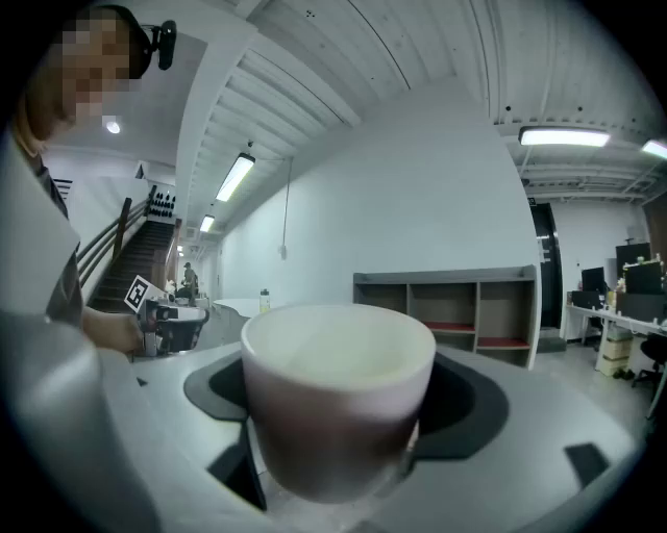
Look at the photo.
Which is the closer of the two, pixel [249, 309] or pixel [383, 217]?
pixel [383, 217]

Distance from camera to pixel [330, 178]: does it exceed 2.2m? (Y/N)
N

From this vantage point, how far off is pixel [253, 259]? Use m. Digits only.
2.26

How do pixel [232, 229] and pixel [373, 255] compare, which is closer to the camera?
pixel [373, 255]

I want to know how far pixel [232, 229] is from pixel [383, 217]. Use m. Digits only.
3.63

Can you estimate how far pixel [426, 137] is from pixel [249, 309]? Use m. Digits only.
1.89

need distance pixel [330, 178] to pixel [373, 255]
Use m. Digits only.
0.86

